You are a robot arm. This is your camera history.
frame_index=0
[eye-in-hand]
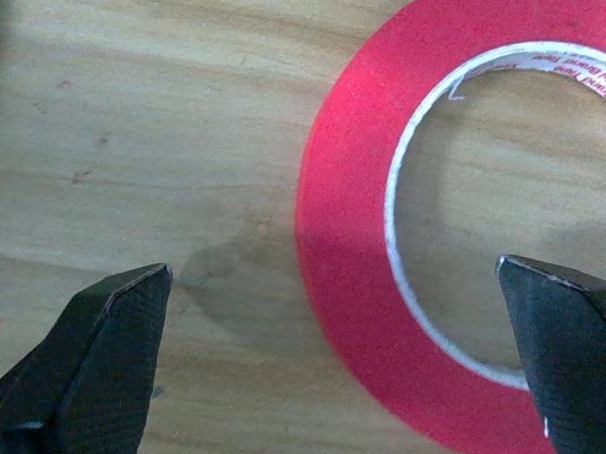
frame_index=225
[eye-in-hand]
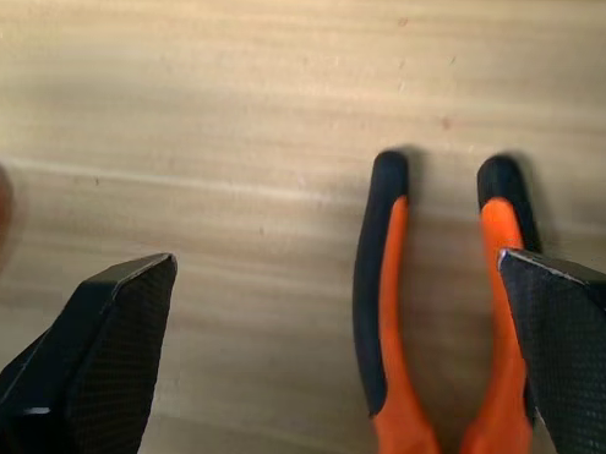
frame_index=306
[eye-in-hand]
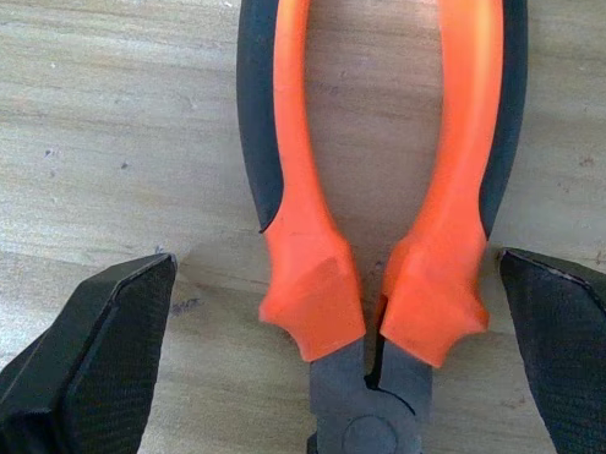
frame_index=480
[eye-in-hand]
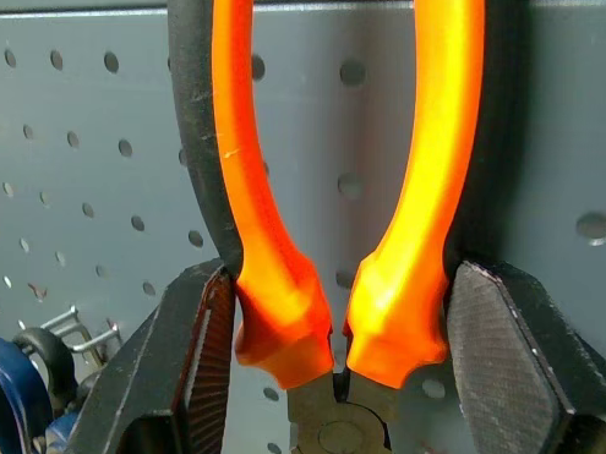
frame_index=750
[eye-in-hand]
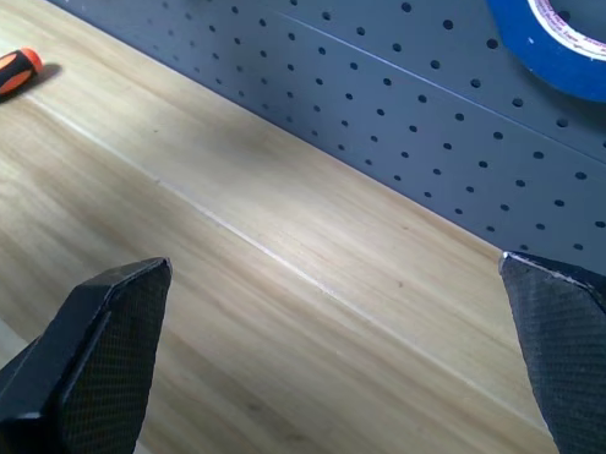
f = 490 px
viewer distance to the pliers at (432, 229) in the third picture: 0.090 m
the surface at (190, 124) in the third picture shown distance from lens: 0.107 m
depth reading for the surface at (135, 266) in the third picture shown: 0.085 m
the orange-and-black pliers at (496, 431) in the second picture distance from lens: 0.127 m
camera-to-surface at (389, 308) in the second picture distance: 0.141 m
